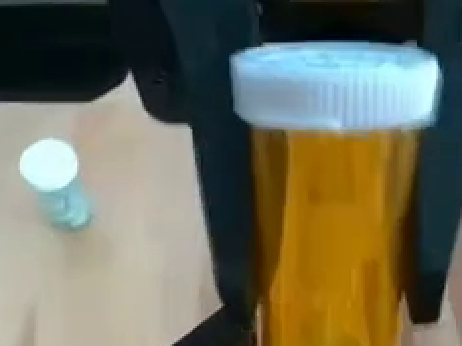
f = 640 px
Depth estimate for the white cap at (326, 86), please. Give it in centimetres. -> 8.3 cm.
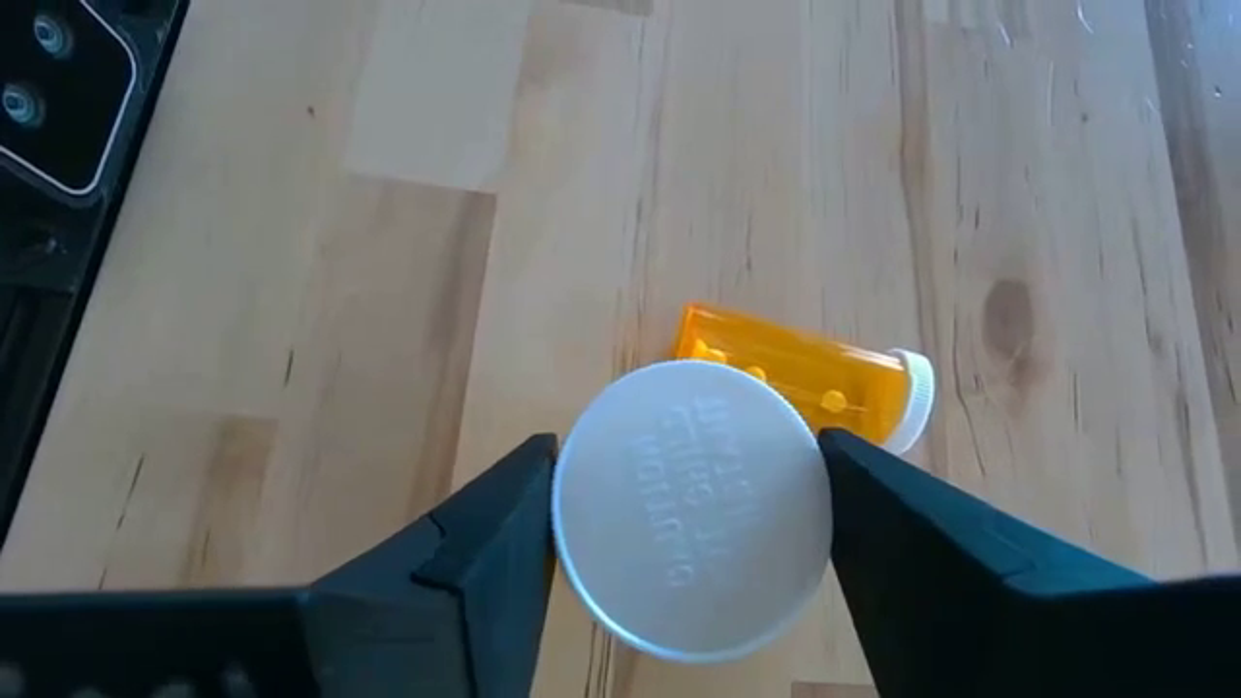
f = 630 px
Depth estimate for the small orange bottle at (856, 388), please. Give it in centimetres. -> 16.1 cm.
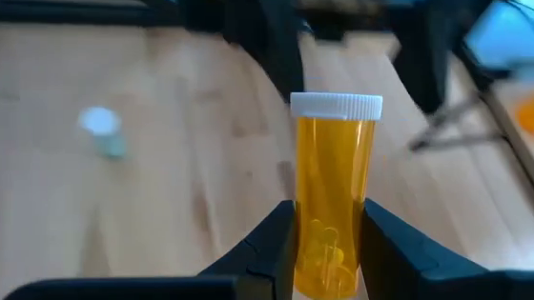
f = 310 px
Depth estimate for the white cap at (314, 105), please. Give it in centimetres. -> 8.8 cm.
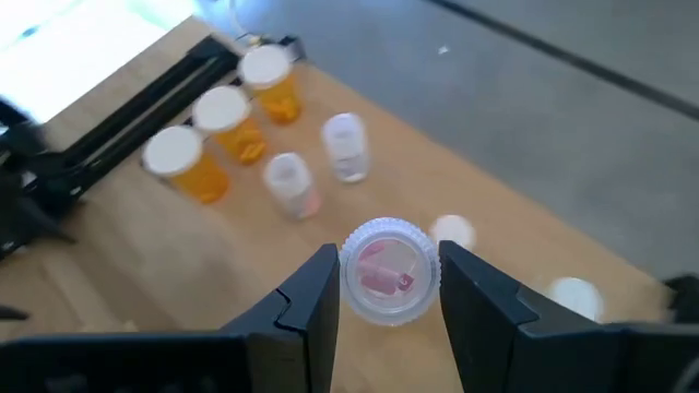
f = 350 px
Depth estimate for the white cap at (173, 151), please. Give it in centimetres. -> 28.2 cm.
